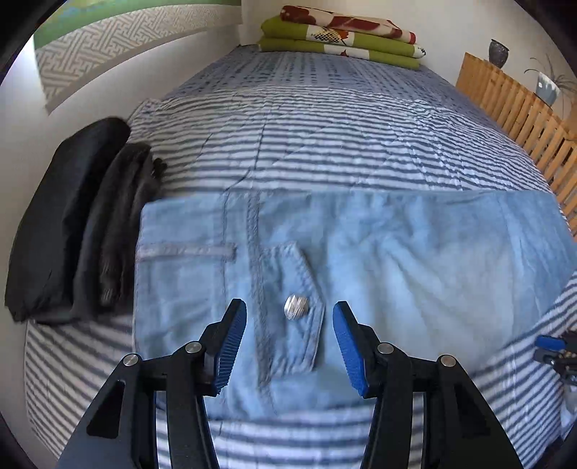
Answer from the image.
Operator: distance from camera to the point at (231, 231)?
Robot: 8.1 inches.
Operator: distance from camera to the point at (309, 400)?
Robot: 5.5 inches.
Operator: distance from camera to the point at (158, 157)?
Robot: 12.4 inches.
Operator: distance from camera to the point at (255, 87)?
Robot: 19.0 inches.
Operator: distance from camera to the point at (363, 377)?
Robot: 2.4 inches.
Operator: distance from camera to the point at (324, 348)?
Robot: 6.3 inches.
